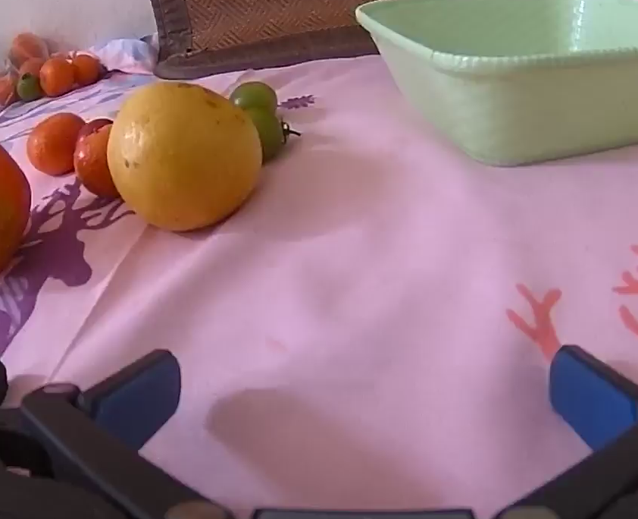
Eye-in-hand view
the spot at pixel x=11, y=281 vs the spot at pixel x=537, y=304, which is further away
The spot at pixel x=11, y=281.
